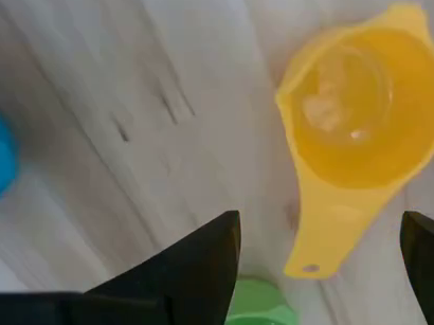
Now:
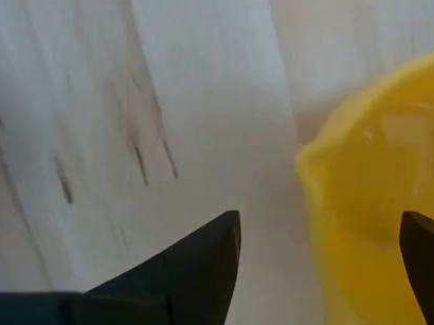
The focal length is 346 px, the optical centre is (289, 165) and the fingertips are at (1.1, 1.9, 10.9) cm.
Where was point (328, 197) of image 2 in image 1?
[296, 122]
